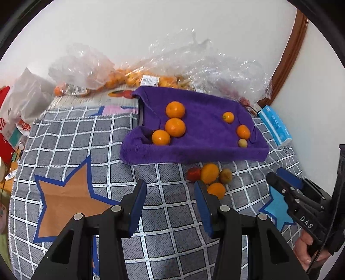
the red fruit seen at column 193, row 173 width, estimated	24 millimeters.
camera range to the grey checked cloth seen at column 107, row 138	235 millimeters.
